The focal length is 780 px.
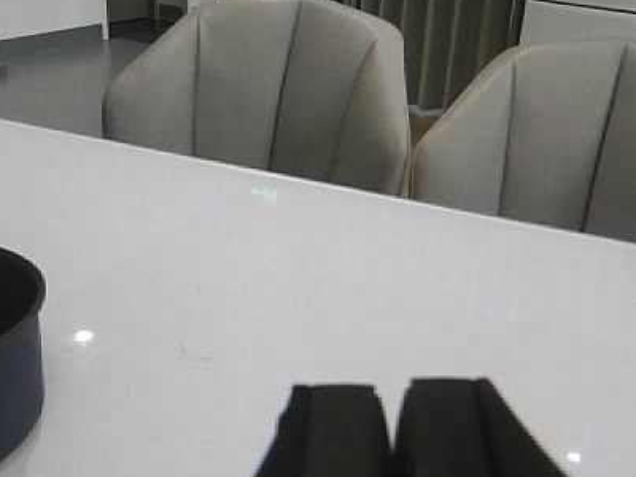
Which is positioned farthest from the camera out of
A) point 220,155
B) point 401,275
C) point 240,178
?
point 220,155

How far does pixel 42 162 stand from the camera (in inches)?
36.65

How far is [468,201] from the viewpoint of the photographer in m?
1.06

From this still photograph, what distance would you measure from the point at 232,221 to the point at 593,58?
1.893 ft

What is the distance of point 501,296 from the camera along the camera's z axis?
68.1 centimetres

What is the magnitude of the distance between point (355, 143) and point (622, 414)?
0.65 m

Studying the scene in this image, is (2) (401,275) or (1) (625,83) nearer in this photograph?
(2) (401,275)

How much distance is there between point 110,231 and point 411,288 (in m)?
0.30

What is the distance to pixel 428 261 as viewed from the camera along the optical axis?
0.74 m

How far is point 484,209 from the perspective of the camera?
1077 millimetres

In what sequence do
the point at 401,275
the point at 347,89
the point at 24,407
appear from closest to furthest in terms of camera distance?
the point at 24,407, the point at 401,275, the point at 347,89

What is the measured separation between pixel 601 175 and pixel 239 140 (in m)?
0.55

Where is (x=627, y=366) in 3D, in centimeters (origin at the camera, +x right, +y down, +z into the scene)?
(23.9, 9.9, 58.7)

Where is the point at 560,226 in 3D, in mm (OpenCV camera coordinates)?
(341, -17, 1072)

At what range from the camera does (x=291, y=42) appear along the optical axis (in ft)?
3.92

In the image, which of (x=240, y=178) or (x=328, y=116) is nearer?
(x=240, y=178)

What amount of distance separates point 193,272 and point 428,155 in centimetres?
45.0

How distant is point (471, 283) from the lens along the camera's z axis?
70.1 centimetres

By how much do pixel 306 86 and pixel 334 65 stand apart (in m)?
0.06

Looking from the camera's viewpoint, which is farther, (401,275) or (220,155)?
(220,155)

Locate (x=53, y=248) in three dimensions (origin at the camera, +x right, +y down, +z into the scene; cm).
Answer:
(-23.7, 0.9, 72.9)

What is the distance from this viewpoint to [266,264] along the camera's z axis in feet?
2.37

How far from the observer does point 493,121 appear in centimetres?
106.1
